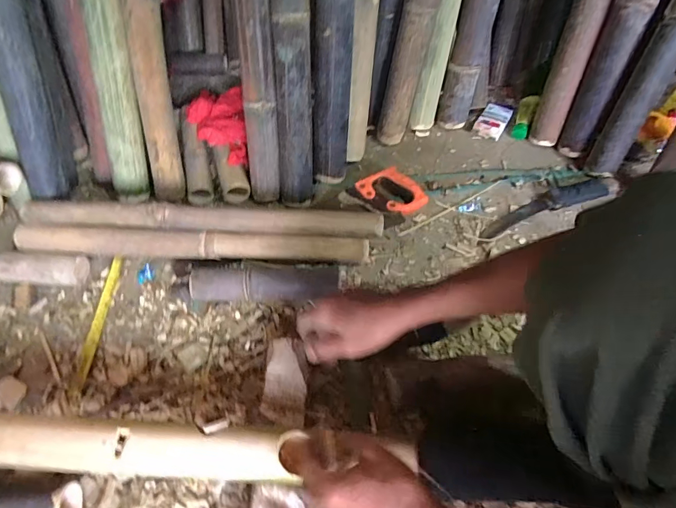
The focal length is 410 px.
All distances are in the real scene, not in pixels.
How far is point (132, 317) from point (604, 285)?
71.3 centimetres

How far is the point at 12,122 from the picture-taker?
0.663 metres

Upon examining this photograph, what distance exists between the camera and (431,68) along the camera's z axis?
87.4 cm

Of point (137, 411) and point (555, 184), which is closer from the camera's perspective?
point (137, 411)

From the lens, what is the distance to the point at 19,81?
634mm

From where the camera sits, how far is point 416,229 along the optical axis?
82.0 centimetres

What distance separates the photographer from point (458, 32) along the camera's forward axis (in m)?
0.845

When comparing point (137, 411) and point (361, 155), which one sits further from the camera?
point (361, 155)

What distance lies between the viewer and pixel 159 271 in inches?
29.72

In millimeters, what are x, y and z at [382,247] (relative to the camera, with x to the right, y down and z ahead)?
(82, -11, 798)

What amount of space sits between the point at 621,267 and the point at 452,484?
396 mm

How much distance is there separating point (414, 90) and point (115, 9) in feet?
1.895

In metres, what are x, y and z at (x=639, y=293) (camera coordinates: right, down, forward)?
(0.126, 0.017, 0.189)

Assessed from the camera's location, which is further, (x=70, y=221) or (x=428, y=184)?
(x=428, y=184)

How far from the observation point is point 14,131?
66.9 centimetres

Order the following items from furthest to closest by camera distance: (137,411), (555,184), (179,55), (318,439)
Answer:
(179,55), (555,184), (137,411), (318,439)

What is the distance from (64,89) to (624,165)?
115.7 centimetres

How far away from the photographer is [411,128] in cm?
95.5

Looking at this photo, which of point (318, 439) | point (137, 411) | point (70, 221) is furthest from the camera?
point (70, 221)

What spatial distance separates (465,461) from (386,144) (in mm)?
652

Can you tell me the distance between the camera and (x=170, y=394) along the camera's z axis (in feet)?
2.049

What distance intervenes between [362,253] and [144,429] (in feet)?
1.446

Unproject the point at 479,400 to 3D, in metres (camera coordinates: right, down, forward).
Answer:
(0.189, 0.199, 0.585)
